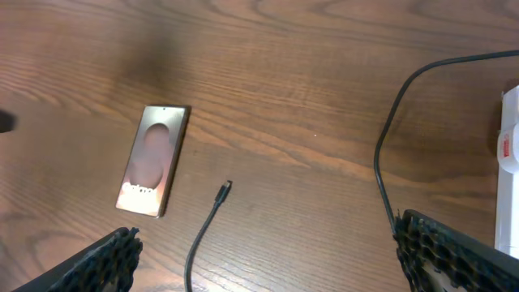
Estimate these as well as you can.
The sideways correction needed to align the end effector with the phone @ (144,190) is 0.160 m left.
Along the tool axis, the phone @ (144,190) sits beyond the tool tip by 0.238 m.
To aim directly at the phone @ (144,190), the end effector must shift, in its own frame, down.
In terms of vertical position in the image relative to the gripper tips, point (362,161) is further up.
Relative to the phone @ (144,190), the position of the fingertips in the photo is lower.
